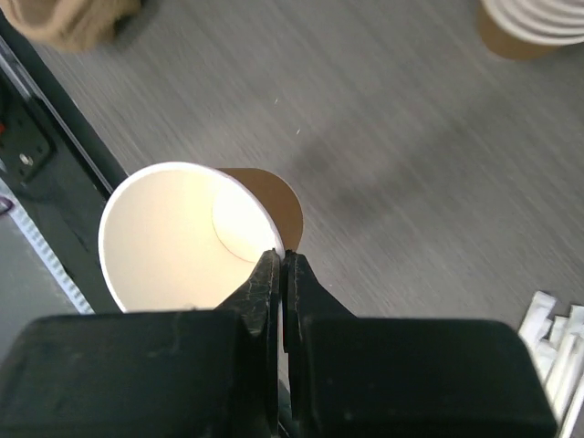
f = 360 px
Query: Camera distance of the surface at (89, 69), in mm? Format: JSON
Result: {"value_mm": 376}
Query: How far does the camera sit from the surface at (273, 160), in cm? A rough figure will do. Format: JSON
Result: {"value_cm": 33}
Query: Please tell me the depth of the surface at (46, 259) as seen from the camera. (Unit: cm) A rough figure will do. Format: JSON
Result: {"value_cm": 43}
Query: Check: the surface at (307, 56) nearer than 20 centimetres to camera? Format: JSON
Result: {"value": false}
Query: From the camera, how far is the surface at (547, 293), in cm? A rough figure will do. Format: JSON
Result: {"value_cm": 29}
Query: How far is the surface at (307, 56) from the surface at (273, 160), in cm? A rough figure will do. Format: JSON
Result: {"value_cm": 10}
